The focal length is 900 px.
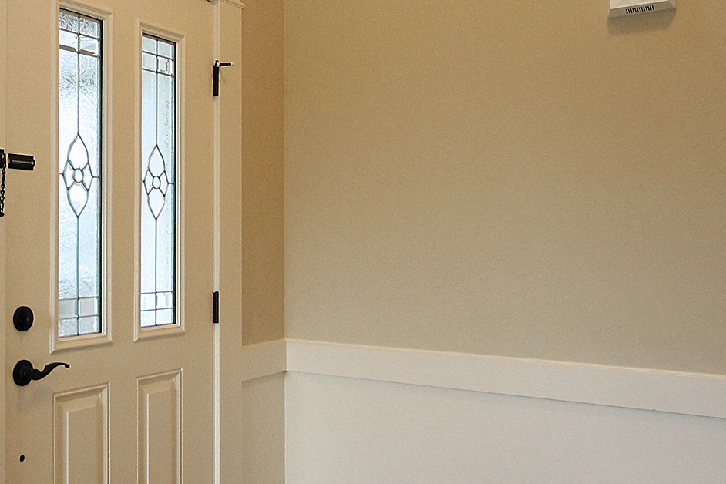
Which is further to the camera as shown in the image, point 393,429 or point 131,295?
point 393,429

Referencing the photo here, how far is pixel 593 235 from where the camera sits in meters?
3.06

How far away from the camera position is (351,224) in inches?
134

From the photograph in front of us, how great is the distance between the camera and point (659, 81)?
2.97 meters

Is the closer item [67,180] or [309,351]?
[67,180]

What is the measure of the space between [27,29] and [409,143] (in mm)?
1482

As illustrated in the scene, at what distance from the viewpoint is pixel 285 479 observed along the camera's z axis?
3.50m

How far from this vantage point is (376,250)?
11.0 feet

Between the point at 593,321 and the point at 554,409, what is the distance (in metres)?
0.31

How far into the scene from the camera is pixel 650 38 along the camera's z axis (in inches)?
117

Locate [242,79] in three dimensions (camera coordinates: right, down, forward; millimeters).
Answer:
(-444, -589, 3233)

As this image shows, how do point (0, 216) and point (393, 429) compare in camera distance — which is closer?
point (0, 216)

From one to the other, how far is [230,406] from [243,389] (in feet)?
0.39

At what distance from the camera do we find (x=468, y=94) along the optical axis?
321cm

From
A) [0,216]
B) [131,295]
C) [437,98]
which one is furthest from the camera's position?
[437,98]

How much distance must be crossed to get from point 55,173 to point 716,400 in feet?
6.61

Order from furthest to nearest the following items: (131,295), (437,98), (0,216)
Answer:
(437,98)
(131,295)
(0,216)

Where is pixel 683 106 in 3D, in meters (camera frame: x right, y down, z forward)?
(0.92, -0.41, 2.94)

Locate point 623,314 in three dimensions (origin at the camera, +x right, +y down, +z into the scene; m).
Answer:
(0.77, 0.22, 3.03)

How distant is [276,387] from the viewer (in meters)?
3.46

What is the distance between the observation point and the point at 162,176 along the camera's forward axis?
283cm

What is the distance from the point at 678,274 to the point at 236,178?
1414 mm

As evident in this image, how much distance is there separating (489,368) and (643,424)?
474mm
